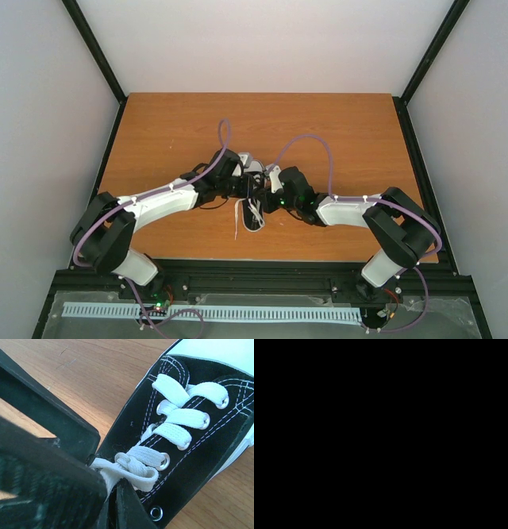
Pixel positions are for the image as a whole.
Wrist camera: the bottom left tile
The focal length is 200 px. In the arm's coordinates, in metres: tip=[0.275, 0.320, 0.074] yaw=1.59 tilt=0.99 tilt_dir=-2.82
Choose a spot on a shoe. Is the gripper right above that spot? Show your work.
Shoe: pixel (229, 437)
Spot straight below the gripper: (111, 491)
Offset right in the image ≈ 0.059 m
Offset up in the image ≈ 0.029 m
Image right, in the arm's axes = (cos(yaw), sin(yaw)) = (cos(1.59), sin(1.59)) = (-0.019, 1.000)
Image up, in the arm's axes = (-sin(yaw), cos(yaw)) = (-1.000, -0.019)
Move = offset right · image right + offset up · image up = 0.059 · (-0.019, 1.000) + 0.029 · (-1.000, -0.019) = (-0.030, 0.058) m
New position = tip + move = (0.275, 0.320) + (-0.030, 0.058) = (0.245, 0.378) m
Distance to move = √((-0.030)² + 0.058²) = 0.065 m
Lined up (within 0.02 m)? 0.065 ≥ 0.02, so no
